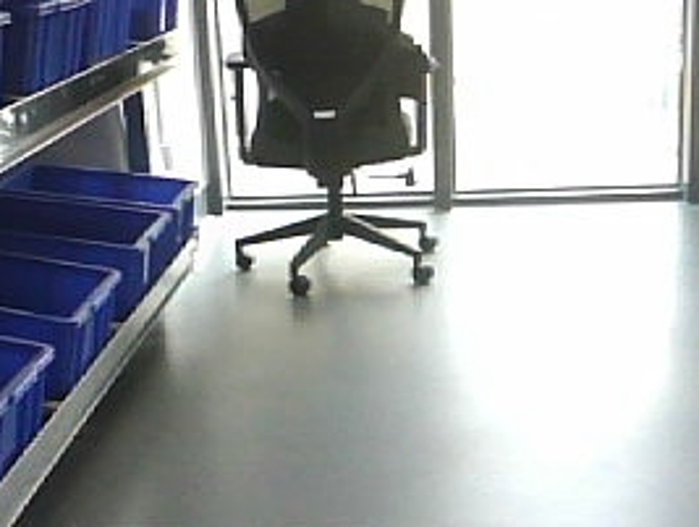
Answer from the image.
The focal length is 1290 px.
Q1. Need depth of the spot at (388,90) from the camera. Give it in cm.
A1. Estimated at 349.5 centimeters.

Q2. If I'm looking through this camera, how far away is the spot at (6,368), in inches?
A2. 80.4 inches from the camera.

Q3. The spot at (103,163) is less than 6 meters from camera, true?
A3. yes

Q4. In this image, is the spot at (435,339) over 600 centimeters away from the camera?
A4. no

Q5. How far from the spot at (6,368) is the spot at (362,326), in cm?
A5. That's roughly 134.7 centimeters.

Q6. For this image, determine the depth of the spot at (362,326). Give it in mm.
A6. I'd estimate 3255 millimeters.

